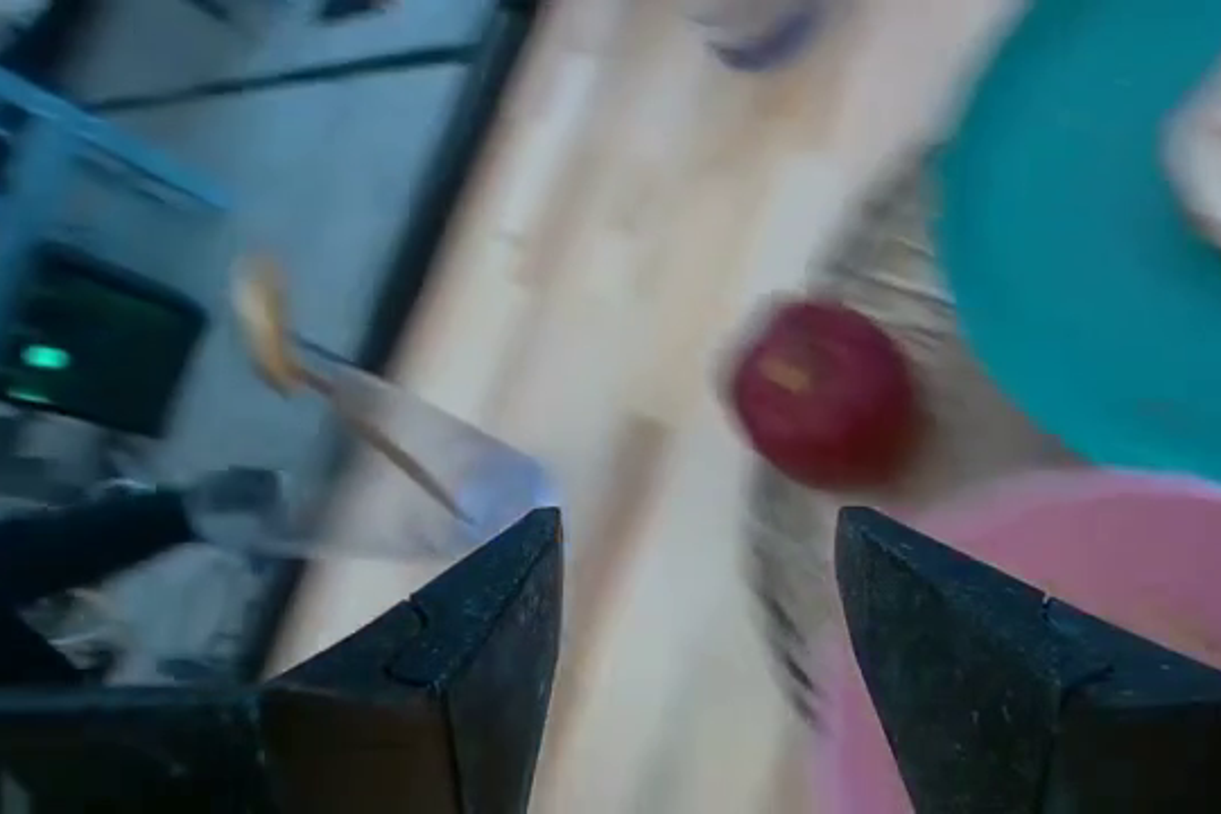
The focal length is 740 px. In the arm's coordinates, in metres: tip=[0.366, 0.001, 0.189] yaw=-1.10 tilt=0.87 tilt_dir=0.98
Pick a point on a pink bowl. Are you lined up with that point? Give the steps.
Pink bowl: pixel (1176, 555)
Where the gripper would land if lowered straight down: (940, 643)
Error right in the picture ≈ 0.073 m
Error up in the picture ≈ 0.014 m
Picture right, in the arm's axes = (cos(yaw), sin(yaw)) = (cos(-1.10), sin(-1.10)) = (0.454, -0.891)
Picture up, in the arm's axes = (-sin(yaw), cos(yaw)) = (0.891, 0.454)
Move = error right * picture right + error up * picture up = 0.073 * (0.454, -0.891) + 0.014 * (0.891, 0.454) = (0.046, -0.059) m
Target = tip + move = (0.366, 0.001) + (0.046, -0.059) = (0.412, -0.058) m
Length of the move = sqrt(0.046^2 + (-0.059)^2) = 0.075 m
Lined up (within 0.02 m)? 0.075 >= 0.02, so no
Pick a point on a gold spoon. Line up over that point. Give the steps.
Gold spoon: pixel (261, 308)
Where the gripper would land if lowered straight down: (940, 643)
Error right in the picture ≈ -0.167 m
Error up in the picture ≈ 0.100 m
Picture right, in the arm's axes = (cos(yaw), sin(yaw)) = (cos(-1.10), sin(-1.10)) = (0.454, -0.891)
Picture up, in the arm's axes = (-sin(yaw), cos(yaw)) = (0.891, 0.454)
Move = error right * picture right + error up * picture up = -0.167 * (0.454, -0.891) + 0.100 * (0.891, 0.454) = (0.013, 0.194) m
Target = tip + move = (0.366, 0.001) + (0.013, 0.194) = (0.379, 0.195) m
Length of the move = sqrt(0.013^2 + 0.194^2) = 0.194 m
Lined up before the move (within 0.02 m)? 0.194 >= 0.02, so no
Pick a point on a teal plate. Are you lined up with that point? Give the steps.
Teal plate: pixel (1172, 360)
Where the gripper would land if lowered straight down: (940, 643)
Error right in the picture ≈ 0.093 m
Error up in the picture ≈ 0.088 m
Picture right, in the arm's axes = (cos(yaw), sin(yaw)) = (cos(-1.10), sin(-1.10)) = (0.454, -0.891)
Picture up, in the arm's axes = (-sin(yaw), cos(yaw)) = (0.891, 0.454)
Move = error right * picture right + error up * picture up = 0.093 * (0.454, -0.891) + 0.088 * (0.891, 0.454) = (0.121, -0.043) m
Target = tip + move = (0.366, 0.001) + (0.121, -0.043) = (0.487, -0.042) m
Length of the move = sqrt(0.121^2 + (-0.043)^2) = 0.128 m
Lined up (within 0.02 m)? 0.128 >= 0.02, so no
